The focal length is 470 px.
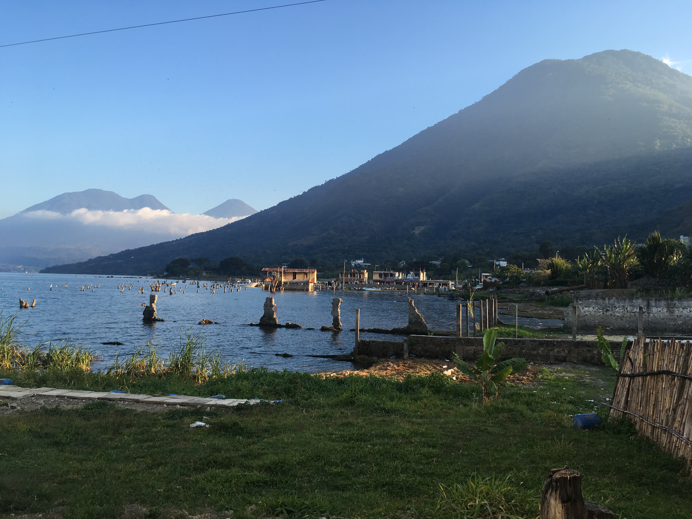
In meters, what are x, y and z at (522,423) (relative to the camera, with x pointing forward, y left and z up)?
(8.08, -3.01, -2.80)

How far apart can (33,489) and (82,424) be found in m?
2.79

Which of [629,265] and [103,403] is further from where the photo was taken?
[629,265]

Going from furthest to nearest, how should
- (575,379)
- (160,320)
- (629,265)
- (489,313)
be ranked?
(160,320) > (629,265) > (489,313) > (575,379)

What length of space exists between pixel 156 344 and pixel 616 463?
26912mm

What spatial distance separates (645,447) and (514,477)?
2535 millimetres

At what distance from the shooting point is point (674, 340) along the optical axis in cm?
648

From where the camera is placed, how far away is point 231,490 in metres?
5.21

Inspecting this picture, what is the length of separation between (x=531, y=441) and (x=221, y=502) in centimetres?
449

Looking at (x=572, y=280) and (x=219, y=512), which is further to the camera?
(x=572, y=280)

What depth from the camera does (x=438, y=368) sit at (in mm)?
17703

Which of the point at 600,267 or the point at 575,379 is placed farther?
the point at 600,267

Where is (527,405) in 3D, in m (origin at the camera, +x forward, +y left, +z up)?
(9.70, -3.72, -2.98)

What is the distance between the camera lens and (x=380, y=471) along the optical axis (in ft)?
19.2

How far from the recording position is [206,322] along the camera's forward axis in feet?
147

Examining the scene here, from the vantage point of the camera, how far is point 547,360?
17.6 m

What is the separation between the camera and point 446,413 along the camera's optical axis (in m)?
8.98

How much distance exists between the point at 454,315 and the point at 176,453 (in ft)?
158

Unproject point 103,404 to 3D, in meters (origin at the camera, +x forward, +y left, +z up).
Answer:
(9.06, 4.65, -2.77)

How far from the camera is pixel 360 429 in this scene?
7621 millimetres

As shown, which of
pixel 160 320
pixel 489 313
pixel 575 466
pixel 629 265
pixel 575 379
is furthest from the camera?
pixel 160 320

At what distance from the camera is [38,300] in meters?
72.4

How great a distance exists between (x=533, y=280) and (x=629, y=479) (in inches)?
2640
